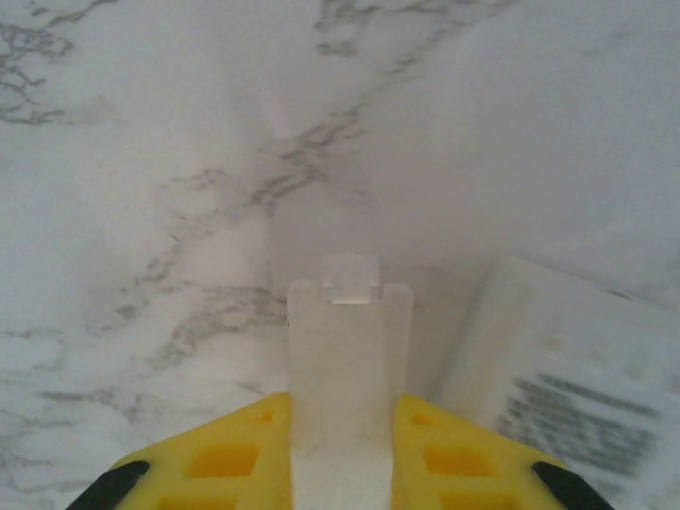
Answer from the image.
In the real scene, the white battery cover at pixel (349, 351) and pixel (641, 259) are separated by 6.8 cm, point to point.
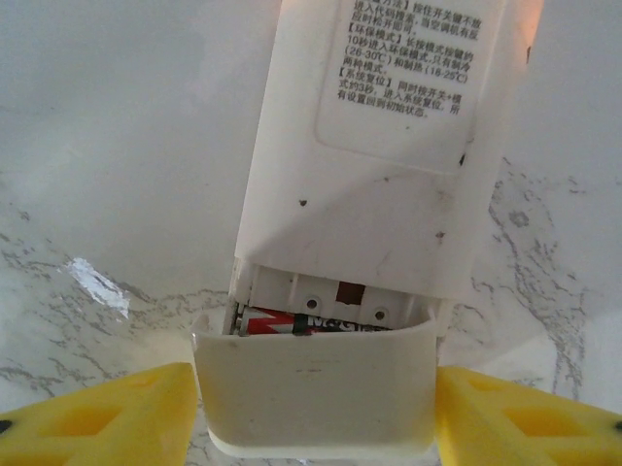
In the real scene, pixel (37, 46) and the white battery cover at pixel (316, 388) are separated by 9.7 cm, point to point.
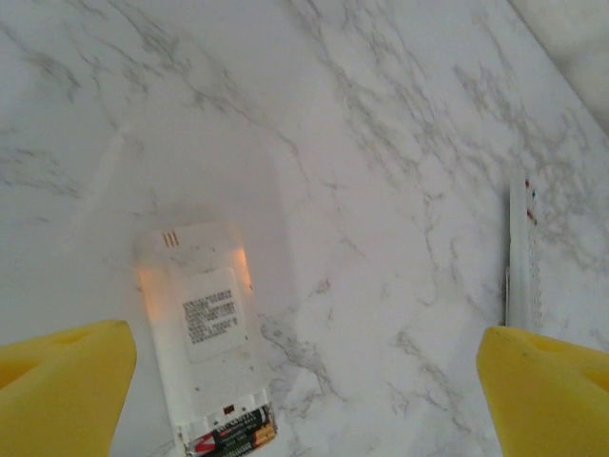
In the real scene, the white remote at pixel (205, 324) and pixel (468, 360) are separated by 25.5 cm, point to point.
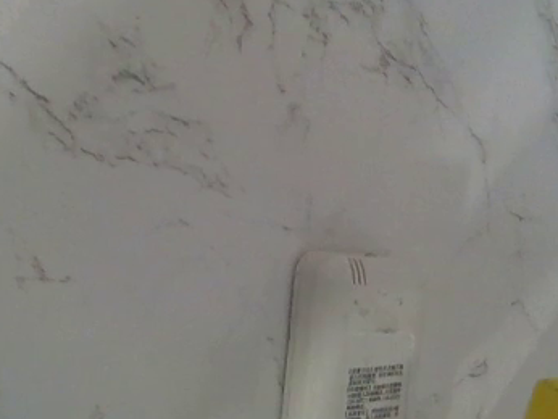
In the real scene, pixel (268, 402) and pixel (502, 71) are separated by 17.6 cm, point to point.
